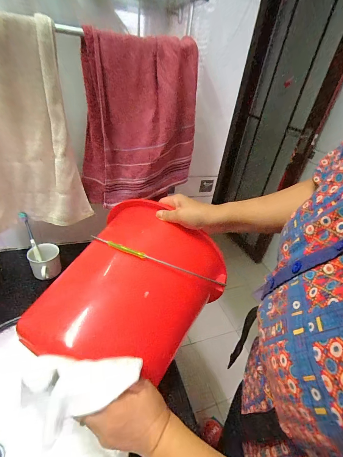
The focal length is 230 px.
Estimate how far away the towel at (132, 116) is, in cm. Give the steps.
Edges: (109, 31), (109, 208)
True span: about 40.8 cm
Span in pixels = 208 - 31 = 177 px
Depth = focal length * true span / span in pixels = 230 * 40.8 / 177 = 53.0 cm
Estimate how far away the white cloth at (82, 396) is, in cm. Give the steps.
Edges: (42, 433), (141, 360)
True span: about 14.7 cm
Span in pixels = sqrt((141 - 42)^2 + (433 - 360)^2) = 123 px
Depth = focal length * true span / span in pixels = 230 * 14.7 / 123 = 27.5 cm
